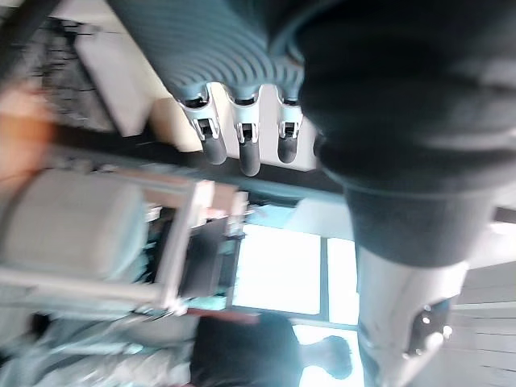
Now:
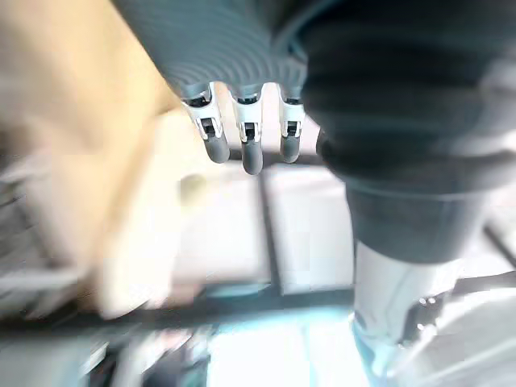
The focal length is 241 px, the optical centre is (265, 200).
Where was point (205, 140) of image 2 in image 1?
on the gripper
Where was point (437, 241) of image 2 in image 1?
on the gripper
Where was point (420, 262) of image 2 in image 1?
on the gripper
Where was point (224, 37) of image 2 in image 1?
on the gripper
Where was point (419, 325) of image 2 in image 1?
on the gripper
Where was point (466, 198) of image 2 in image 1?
on the gripper
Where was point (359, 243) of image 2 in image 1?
on the gripper
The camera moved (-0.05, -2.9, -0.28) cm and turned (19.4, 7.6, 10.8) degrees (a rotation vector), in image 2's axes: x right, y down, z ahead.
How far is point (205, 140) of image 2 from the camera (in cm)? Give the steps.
Same point in image 1: it moves with the camera, so can't triangulate
Depth ~ 13.9 cm
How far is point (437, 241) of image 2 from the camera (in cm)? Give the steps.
Same point in image 1: it moves with the camera, so can't triangulate
Depth ~ 5.8 cm
